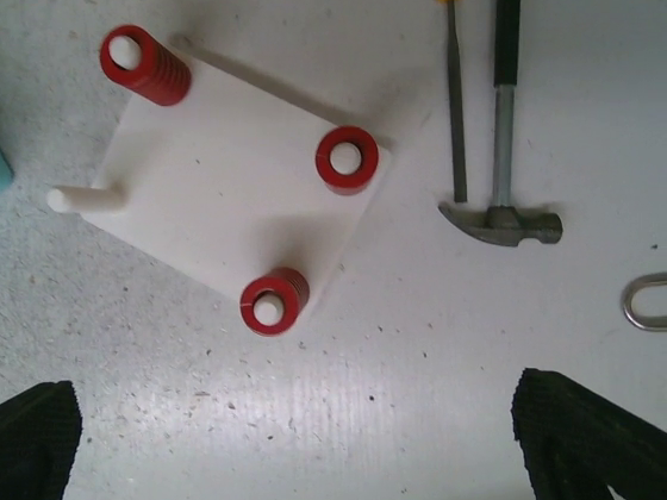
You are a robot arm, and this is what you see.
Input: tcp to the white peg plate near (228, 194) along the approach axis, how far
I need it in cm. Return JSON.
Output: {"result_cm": 18.9}
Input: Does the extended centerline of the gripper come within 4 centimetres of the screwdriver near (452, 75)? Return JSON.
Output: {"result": false}
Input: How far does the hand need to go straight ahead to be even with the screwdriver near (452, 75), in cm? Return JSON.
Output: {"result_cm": 21.2}
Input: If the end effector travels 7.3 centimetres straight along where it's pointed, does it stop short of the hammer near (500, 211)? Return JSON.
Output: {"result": true}
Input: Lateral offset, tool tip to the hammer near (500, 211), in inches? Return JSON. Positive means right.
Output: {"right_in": 4.6}
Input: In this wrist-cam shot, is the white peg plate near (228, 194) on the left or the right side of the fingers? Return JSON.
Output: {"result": "left"}
